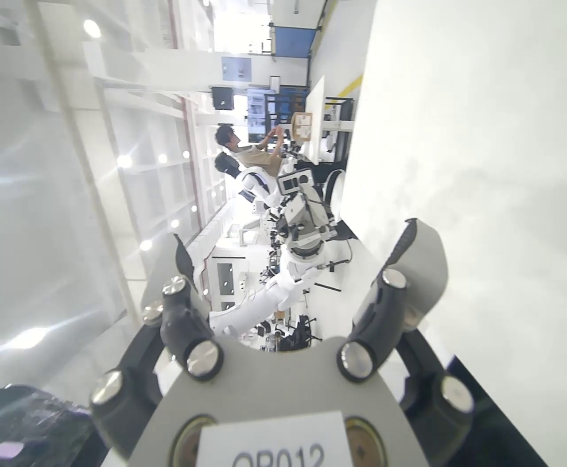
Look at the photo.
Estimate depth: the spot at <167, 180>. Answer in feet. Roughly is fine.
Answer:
14 ft
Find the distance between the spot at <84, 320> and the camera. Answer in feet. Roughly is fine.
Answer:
10 ft
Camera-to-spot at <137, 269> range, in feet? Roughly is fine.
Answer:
12 ft
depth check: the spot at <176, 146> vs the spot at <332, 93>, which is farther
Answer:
The spot at <176, 146>
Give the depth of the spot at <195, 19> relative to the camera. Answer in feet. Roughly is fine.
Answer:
13 ft
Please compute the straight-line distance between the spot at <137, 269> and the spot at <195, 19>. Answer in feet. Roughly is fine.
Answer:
17 ft
